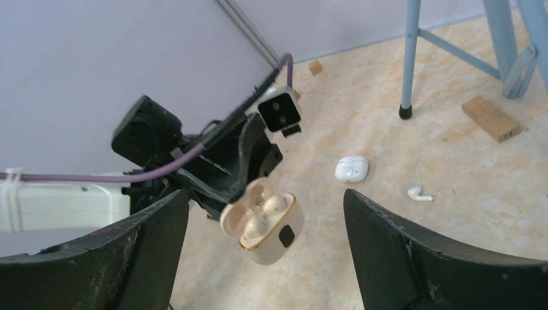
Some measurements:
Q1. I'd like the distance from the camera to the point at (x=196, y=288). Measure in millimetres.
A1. About 547 mm.

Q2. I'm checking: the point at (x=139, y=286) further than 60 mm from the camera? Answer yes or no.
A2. Yes.

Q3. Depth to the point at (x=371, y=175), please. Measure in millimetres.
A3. I'd say 437 mm.

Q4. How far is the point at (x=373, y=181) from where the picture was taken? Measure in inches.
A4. The depth is 16.9 in.

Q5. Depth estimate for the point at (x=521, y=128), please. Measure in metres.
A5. The camera is 0.335 m from the point at (x=521, y=128).

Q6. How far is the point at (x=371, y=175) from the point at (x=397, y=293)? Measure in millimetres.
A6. They're about 369 mm apart.

